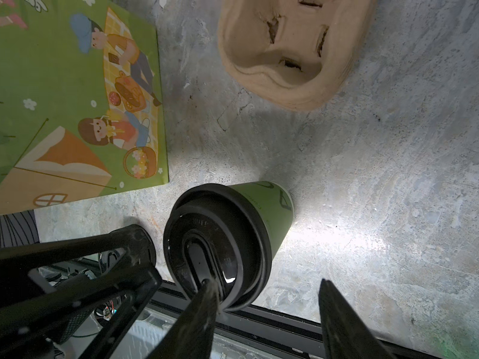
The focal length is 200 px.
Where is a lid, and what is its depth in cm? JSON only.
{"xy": [210, 238], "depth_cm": 13.2}
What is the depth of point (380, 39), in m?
0.184
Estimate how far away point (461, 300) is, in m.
0.182
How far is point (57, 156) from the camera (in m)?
0.195
